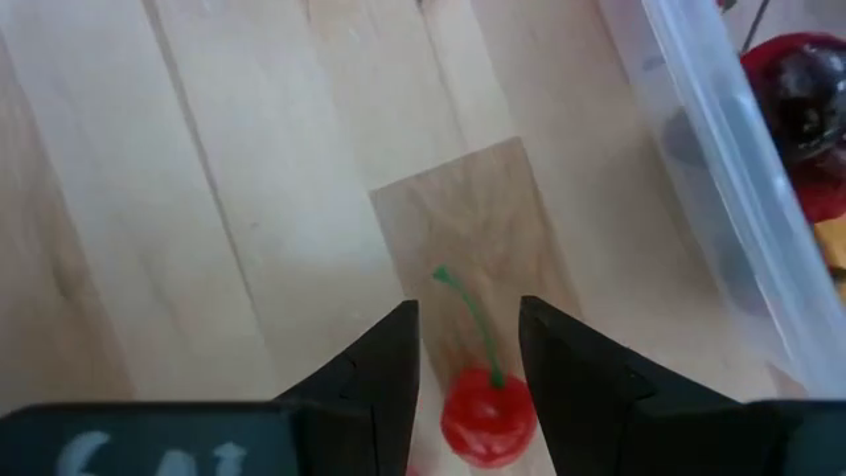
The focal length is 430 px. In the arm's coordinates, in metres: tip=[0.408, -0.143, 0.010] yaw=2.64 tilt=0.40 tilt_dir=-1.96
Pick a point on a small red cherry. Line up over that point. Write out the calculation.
Small red cherry: pixel (488, 414)
Where the gripper would land: (465, 311)
Error right in the image ≈ 0.006 m
Error up in the image ≈ -0.025 m
Image right, in the arm's axes = (cos(yaw), sin(yaw)) = (cos(2.64), sin(2.64)) = (-0.877, 0.481)
Image up, in the arm's axes = (-sin(yaw), cos(yaw)) = (-0.481, -0.877)
Move = error right × image right + error up × image up = 0.006 × (-0.877, 0.481) + (-0.025) × (-0.481, -0.877) = (0.007, 0.025) m
Target = tip + move = (0.408, -0.143) + (0.007, 0.025) = (0.415, -0.118) m
Length of the move = √(0.007² + 0.025²) = 0.026 m
Lined up before moving (within 0.02 m)? 0.026 ≥ 0.02, so no
